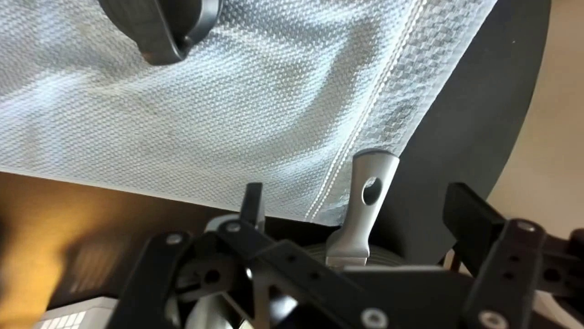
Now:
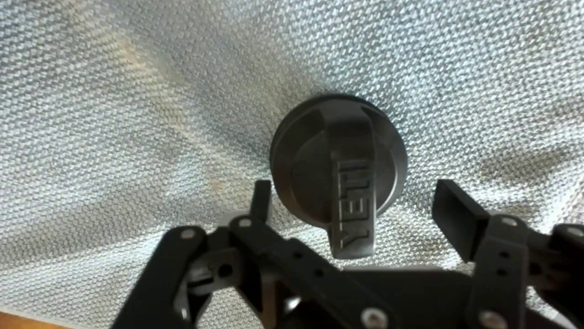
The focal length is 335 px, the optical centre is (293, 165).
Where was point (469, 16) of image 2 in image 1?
out of view
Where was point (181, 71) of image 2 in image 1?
out of view
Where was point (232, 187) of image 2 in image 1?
[98, 29]
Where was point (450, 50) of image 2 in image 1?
out of view
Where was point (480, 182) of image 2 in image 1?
[320, 2]
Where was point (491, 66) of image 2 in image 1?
out of view
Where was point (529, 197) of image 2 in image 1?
[369, 13]
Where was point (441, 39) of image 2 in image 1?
out of view
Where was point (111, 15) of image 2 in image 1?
out of view
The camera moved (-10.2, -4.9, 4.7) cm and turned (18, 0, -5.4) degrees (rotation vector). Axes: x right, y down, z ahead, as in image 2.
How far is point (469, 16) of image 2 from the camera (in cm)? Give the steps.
Match in image 1: out of view, so can't triangulate
Estimated depth ~ 20.0 cm
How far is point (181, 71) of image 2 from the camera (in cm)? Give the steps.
Match in image 1: out of view, so can't triangulate
Estimated depth ~ 20.6 cm
